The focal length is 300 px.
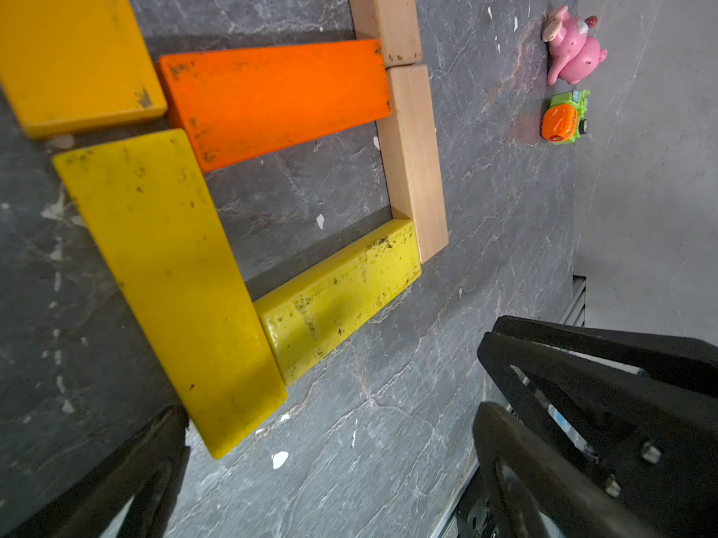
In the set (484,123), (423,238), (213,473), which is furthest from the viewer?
(484,123)

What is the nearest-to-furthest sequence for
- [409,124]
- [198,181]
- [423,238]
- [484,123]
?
[198,181], [409,124], [423,238], [484,123]

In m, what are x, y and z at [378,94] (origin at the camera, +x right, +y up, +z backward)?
(0.008, 0.070, -0.127)

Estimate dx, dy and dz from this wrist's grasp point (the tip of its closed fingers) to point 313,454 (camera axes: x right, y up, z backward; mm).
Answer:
(-13, -34, -45)

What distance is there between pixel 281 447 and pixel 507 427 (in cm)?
9.0

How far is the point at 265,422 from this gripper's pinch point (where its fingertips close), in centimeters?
4.0

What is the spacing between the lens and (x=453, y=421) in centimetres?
24.2

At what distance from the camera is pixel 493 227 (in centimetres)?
25.5

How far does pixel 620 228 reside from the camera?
46.2cm

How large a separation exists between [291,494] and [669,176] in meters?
0.540

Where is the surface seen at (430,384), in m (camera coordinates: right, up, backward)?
(0.047, -0.073, -0.211)

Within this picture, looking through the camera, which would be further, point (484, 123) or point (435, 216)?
point (484, 123)

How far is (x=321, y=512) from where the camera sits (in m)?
0.151

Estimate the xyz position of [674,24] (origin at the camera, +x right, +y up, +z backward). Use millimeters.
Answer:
(354, 259, -363)

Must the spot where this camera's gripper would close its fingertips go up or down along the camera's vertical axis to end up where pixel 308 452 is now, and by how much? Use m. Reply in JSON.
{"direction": "down", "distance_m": 0.032}

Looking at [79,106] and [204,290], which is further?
[204,290]

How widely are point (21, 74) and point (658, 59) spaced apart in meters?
0.567

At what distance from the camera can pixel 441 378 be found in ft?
0.727

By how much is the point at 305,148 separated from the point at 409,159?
48 millimetres

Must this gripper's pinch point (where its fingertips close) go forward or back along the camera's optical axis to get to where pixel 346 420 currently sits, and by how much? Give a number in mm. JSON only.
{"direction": "forward", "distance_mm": 59}

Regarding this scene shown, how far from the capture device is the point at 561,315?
436 mm

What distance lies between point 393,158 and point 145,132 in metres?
0.099

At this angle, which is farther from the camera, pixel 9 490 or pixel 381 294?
pixel 381 294

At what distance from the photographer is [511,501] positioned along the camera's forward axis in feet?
0.288

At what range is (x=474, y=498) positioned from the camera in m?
0.264

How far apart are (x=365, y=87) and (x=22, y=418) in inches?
5.73

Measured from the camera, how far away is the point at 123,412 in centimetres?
8.5
